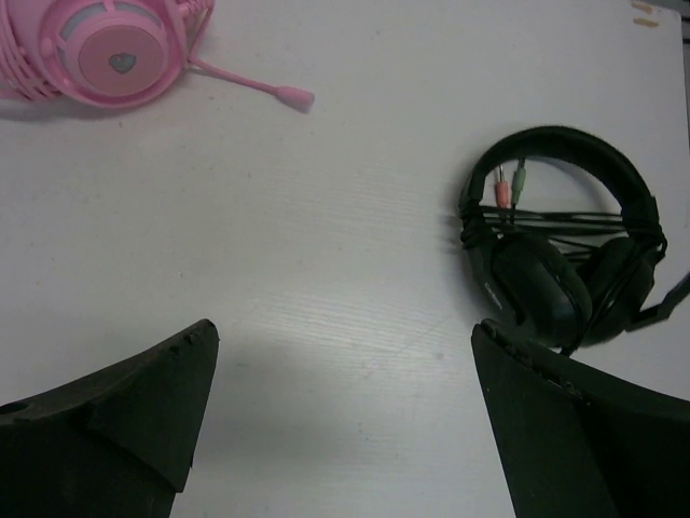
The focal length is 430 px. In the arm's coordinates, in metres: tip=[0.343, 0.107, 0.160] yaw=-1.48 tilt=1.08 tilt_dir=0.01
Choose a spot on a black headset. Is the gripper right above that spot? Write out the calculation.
Black headset: pixel (566, 304)
Spot straight below the gripper: (311, 347)
Offset right in the image ≈ 0.168 m
Offset up in the image ≈ 0.025 m
Image right, in the arm's axes = (cos(yaw), sin(yaw)) = (cos(-1.48), sin(-1.48)) = (0.091, -0.996)
Image up, in the arm's axes = (-sin(yaw), cos(yaw)) = (0.996, 0.091)
Move = offset right × image right + offset up × image up = 0.168 × (0.091, -0.996) + 0.025 × (0.996, 0.091) = (0.040, -0.165) m
New position = tip + move = (0.343, 0.107) + (0.040, -0.165) = (0.383, -0.058) m
Distance to move = √(0.040² + (-0.165)²) = 0.170 m
Lined up (within 0.02 m)? 0.170 ≥ 0.02, so no
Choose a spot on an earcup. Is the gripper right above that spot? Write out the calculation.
Earcup: pixel (537, 277)
Spot straight below the gripper: (311, 347)
Offset right in the image ≈ 0.151 m
Offset up in the image ≈ 0.045 m
Image right, in the arm's axes = (cos(yaw), sin(yaw)) = (cos(-1.48), sin(-1.48)) = (0.091, -0.996)
Image up, in the arm's axes = (-sin(yaw), cos(yaw)) = (0.996, 0.091)
Move = offset right × image right + offset up × image up = 0.151 × (0.091, -0.996) + 0.045 × (0.996, 0.091) = (0.059, -0.146) m
New position = tip + move = (0.343, 0.107) + (0.059, -0.146) = (0.402, -0.039) m
Distance to move = √(0.059² + (-0.146)²) = 0.157 m
Lined up (within 0.02 m)? 0.157 ≥ 0.02, so no
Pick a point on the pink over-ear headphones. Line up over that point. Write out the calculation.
Pink over-ear headphones: pixel (104, 53)
Spot straight below the gripper: (311, 347)
Offset right in the image ≈ -0.139 m
Offset up in the image ≈ 0.180 m
Image right, in the arm's axes = (cos(yaw), sin(yaw)) = (cos(-1.48), sin(-1.48)) = (0.091, -0.996)
Image up, in the arm's axes = (-sin(yaw), cos(yaw)) = (0.996, 0.091)
Move = offset right × image right + offset up × image up = -0.139 × (0.091, -0.996) + 0.180 × (0.996, 0.091) = (0.167, 0.155) m
New position = tip + move = (0.343, 0.107) + (0.167, 0.155) = (0.510, 0.262) m
Distance to move = √(0.167² + 0.155²) = 0.228 m
Lined up already (within 0.02 m)? 0.228 ≥ 0.02, so no
